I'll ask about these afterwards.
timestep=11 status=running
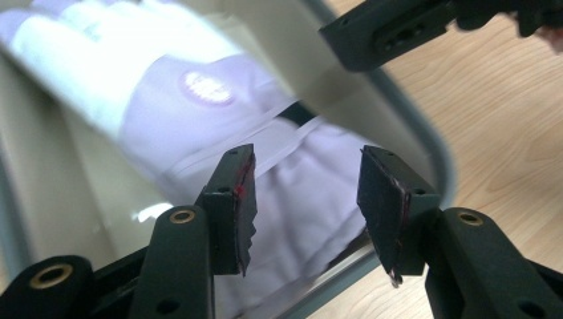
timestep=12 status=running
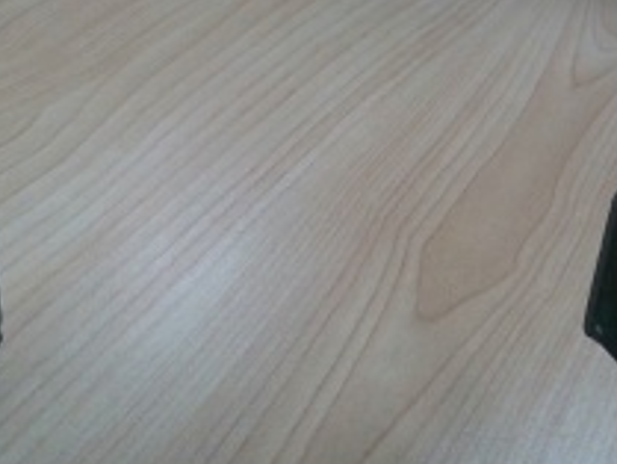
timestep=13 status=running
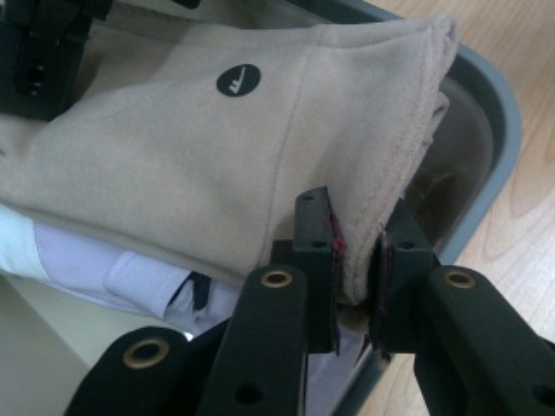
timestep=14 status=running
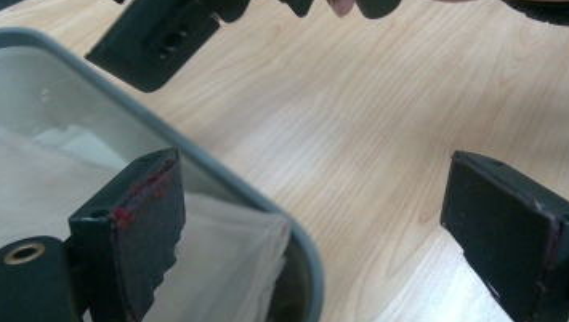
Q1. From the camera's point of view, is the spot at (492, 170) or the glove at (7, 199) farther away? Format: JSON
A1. {"answer": "glove at (7, 199)"}

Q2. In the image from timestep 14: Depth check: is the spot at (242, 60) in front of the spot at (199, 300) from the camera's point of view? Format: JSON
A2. {"answer": false}

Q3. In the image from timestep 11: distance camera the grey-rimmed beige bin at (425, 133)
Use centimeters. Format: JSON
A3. {"answer_cm": 15.6}

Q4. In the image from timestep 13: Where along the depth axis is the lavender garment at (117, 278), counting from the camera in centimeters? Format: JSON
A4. {"answer_cm": 13.7}

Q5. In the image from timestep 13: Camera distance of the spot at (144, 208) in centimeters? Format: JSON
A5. {"answer_cm": 12.3}

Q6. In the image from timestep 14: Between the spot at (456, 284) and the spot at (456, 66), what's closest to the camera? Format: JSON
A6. {"answer": "spot at (456, 284)"}

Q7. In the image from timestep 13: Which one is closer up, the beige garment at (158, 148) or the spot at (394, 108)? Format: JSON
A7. {"answer": "spot at (394, 108)"}

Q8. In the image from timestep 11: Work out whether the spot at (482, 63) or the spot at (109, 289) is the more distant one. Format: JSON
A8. {"answer": "spot at (482, 63)"}

